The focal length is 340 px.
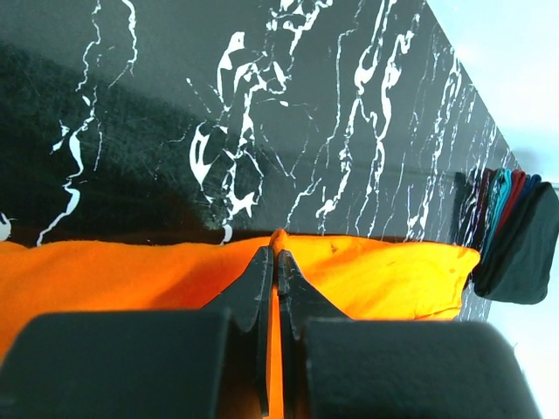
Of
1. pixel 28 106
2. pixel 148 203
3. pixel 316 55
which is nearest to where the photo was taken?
pixel 28 106

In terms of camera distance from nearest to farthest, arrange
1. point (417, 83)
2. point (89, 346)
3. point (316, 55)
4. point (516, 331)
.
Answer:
point (89, 346), point (316, 55), point (417, 83), point (516, 331)

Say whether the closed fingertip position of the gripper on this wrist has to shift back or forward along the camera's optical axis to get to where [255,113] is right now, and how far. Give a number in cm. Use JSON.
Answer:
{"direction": "forward", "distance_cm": 3.7}

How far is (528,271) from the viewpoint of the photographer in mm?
635

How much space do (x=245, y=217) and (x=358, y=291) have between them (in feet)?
0.504

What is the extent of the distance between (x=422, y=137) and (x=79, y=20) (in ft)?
1.032

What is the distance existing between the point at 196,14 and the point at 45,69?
0.224 feet

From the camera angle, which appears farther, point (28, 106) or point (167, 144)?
point (167, 144)

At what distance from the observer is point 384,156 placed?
0.299 meters

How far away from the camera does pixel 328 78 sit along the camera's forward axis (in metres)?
0.225

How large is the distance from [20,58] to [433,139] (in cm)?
36.2

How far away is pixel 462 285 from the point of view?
0.542 m

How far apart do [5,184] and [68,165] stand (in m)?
0.020

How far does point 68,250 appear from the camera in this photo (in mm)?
124

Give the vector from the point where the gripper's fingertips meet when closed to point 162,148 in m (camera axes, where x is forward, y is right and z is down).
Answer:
(0.004, -0.051, -0.048)

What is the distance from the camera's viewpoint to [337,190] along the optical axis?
257 mm

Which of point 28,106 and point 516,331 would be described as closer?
point 28,106

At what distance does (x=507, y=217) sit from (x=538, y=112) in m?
0.219

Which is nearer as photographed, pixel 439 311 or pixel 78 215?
pixel 78 215

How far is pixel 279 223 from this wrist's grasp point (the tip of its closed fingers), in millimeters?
71

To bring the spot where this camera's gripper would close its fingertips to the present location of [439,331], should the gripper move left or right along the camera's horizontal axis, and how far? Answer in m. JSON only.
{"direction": "right", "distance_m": 0.017}

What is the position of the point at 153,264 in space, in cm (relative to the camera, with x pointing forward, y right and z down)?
(14.9, -5.6, 2.3)

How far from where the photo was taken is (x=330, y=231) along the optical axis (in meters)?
0.261

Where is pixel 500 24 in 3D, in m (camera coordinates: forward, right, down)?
(0.309, 0.201, -0.173)

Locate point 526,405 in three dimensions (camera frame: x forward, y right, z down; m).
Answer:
(0.029, 0.021, 0.017)

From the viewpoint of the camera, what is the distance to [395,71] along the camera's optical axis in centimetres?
28.3

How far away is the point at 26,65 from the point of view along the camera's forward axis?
113 millimetres
